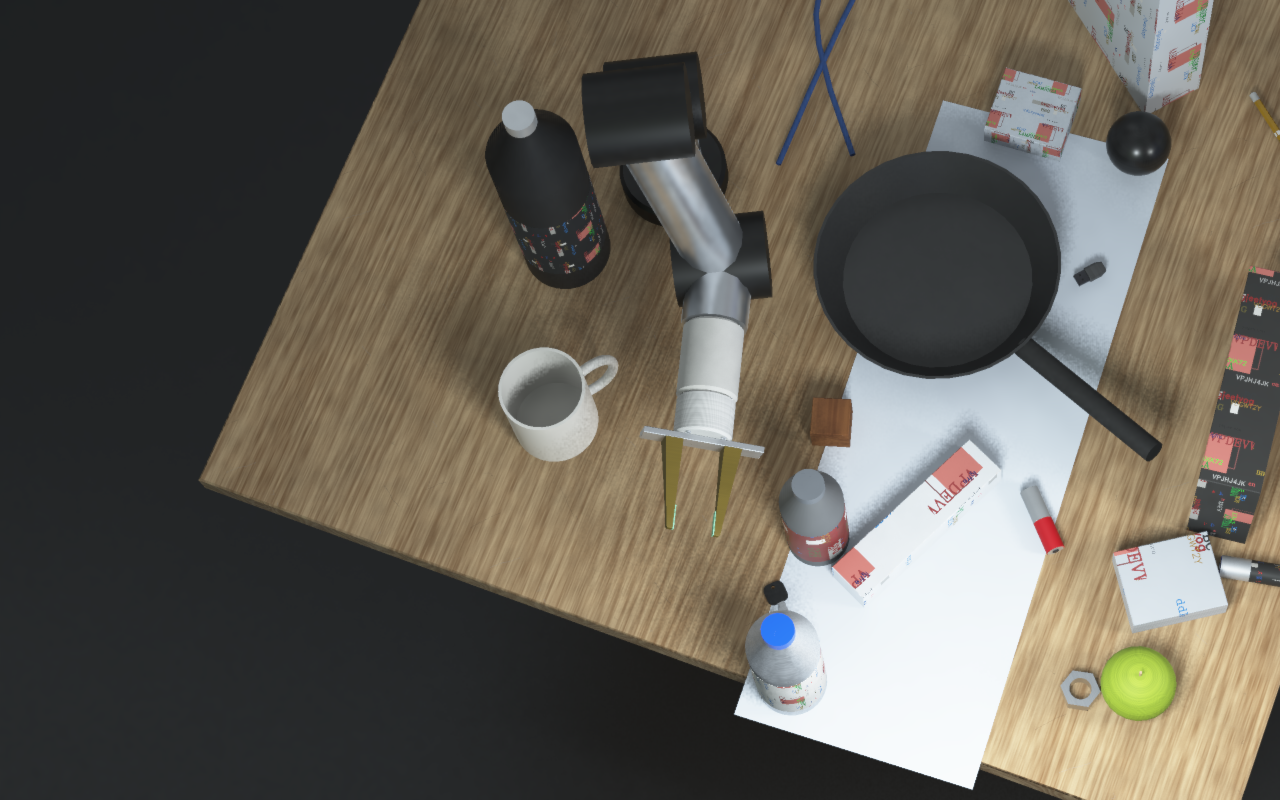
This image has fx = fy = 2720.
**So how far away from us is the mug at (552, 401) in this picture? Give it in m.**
2.69 m from the camera.

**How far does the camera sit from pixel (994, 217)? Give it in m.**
I'd say 2.70 m.

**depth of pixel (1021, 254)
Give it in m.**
I'd say 2.68 m.

